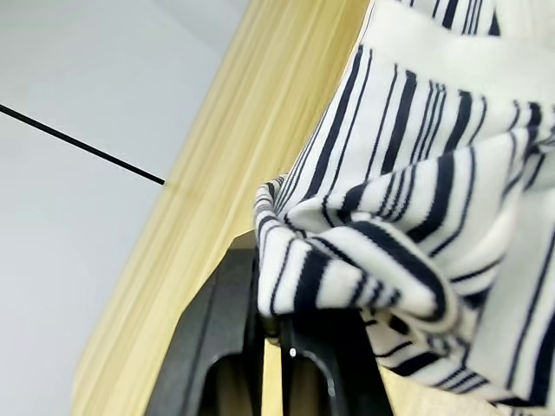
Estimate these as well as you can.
[INFO] the spot at pixel x=227, y=181 z distance from camera: 0.38 meters.
[INFO] the spot at pixel x=59, y=274 observed depth: 0.72 meters.
[INFO] estimated depth of the spot at pixel x=297, y=80: 0.32 meters.
[INFO] the spot at pixel x=36, y=322 distance to camera: 0.71 meters.
[INFO] camera-to-spot at pixel x=66, y=206 distance: 0.73 meters.
[INFO] point-to-point distance the spot at pixel x=227, y=181–the spot at pixel x=36, y=322: 0.75 meters.
[INFO] the spot at pixel x=106, y=242 depth estimate: 0.78 meters.
[INFO] the spot at pixel x=29, y=177 observed depth: 0.68 meters.
